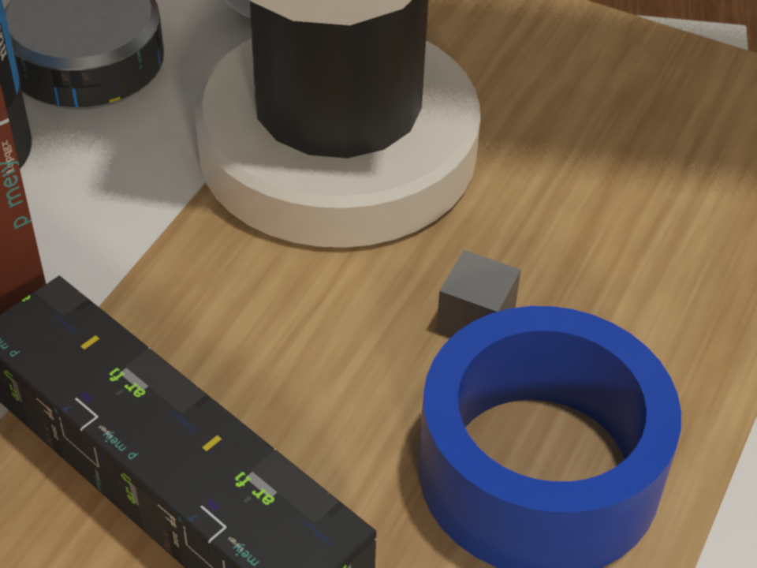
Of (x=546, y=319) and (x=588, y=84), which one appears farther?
(x=588, y=84)

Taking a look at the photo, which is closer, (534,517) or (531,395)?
(534,517)

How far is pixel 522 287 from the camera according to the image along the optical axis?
669mm

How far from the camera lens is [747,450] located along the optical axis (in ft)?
1.996

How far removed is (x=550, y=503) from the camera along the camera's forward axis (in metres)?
0.530

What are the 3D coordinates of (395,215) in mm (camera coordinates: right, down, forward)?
(8, -33, 670)

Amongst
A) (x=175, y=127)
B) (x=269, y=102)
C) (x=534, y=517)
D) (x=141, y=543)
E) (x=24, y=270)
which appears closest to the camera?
(x=534, y=517)

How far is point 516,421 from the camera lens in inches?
24.22

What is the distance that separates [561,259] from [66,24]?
0.290 meters

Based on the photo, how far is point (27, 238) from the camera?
0.602 metres

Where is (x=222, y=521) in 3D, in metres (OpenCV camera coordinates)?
(-0.059, 0.090, 0.529)

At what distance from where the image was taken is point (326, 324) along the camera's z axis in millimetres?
650

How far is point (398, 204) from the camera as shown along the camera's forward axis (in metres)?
0.666

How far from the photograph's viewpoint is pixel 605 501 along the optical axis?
1.744 ft

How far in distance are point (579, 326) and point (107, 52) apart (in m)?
0.298

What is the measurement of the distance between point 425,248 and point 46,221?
0.188 m

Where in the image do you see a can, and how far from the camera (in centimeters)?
[85, 50], 72.7 centimeters

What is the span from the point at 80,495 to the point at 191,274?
13.1 cm
